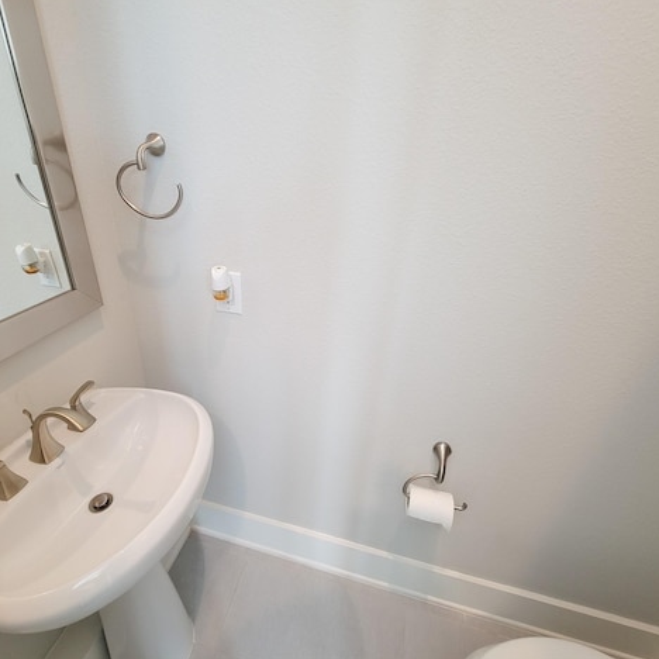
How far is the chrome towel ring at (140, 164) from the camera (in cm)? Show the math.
Edges: (150, 132), (150, 220)
Physical size ~ 19.9 cm
Size in pixels = 220 - 132 = 88 px
Focal length ~ 330 px
Depth = focal length * physical size / size in pixels = 330 * 19.9 / 88 = 74.6 cm
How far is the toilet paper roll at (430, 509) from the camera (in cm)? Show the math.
Edges: (407, 502), (455, 512)
Physical size ~ 12.7 cm
Size in pixels = sqrt((455 - 407)**2 + (512 - 502)**2) = 49 px
Depth = focal length * physical size / size in pixels = 330 * 12.7 / 49 = 85.5 cm
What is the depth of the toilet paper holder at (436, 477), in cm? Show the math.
Edges: (437, 441), (463, 511)
Physical size ~ 19.4 cm
Size in pixels = sqrt((463 - 437)**2 + (511 - 441)**2) = 75 px
Depth = focal length * physical size / size in pixels = 330 * 19.4 / 75 = 85.4 cm
